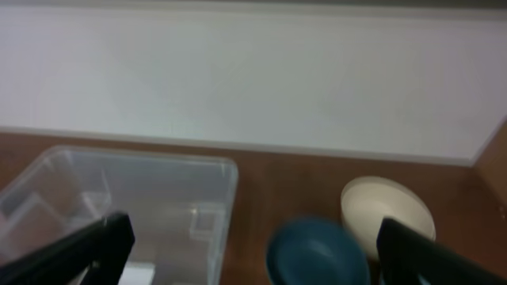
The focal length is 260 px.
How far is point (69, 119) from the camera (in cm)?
74.1
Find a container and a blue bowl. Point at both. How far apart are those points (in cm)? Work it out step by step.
Container: pixel (81, 183), depth ≈ 56.3 cm
Blue bowl: pixel (315, 256), depth ≈ 48.1 cm
Difference across the image ≈ 51.0 cm
Depth difference = 56.3 − 48.1 = 8.2 cm
Distance = √(difference across the image² + depth difference²) = √(51.0² + 8.2²) = 51.7 cm
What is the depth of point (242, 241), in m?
0.511
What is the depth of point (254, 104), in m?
0.635
